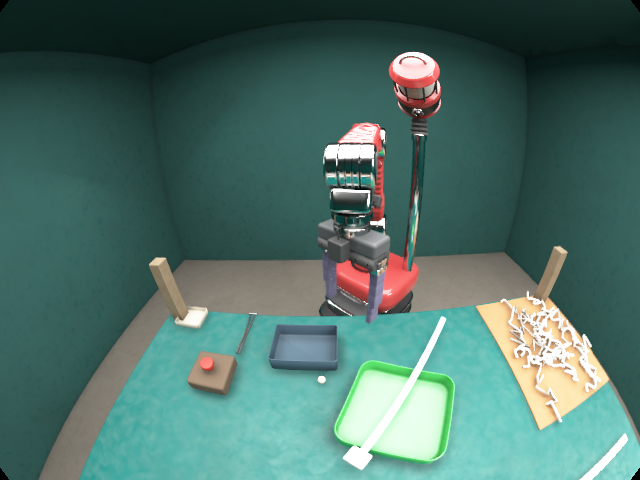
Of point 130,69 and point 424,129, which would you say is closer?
point 424,129

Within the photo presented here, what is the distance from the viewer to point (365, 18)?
59.36 inches

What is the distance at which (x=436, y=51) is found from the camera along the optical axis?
162.2 cm

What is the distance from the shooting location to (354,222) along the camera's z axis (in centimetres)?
35.6

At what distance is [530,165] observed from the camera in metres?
1.91

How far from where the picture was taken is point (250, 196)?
2.43 m

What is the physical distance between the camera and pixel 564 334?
0.57 metres

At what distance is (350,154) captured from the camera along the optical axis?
12.41 inches

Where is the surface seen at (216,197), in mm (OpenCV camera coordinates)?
(-1157, -475, 2445)

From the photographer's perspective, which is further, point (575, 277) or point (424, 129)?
point (575, 277)

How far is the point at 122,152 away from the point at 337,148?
2484mm

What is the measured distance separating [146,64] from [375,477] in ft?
11.71

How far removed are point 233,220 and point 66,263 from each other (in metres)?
1.83

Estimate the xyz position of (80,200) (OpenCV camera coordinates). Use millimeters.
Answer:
(-1962, -324, 1206)

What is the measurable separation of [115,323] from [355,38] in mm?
3506

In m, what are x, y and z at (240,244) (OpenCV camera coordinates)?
(-0.943, 0.053, 2.699)

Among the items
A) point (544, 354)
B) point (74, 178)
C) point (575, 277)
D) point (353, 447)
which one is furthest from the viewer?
point (575, 277)

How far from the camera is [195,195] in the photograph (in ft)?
8.01

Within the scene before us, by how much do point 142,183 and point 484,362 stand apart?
304.2 centimetres

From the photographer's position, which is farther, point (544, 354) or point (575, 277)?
point (575, 277)

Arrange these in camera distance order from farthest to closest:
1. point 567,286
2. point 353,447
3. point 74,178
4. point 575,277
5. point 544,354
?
point 567,286, point 575,277, point 74,178, point 544,354, point 353,447

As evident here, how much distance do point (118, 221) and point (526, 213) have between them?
4454mm

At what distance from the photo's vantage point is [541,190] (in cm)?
178.2
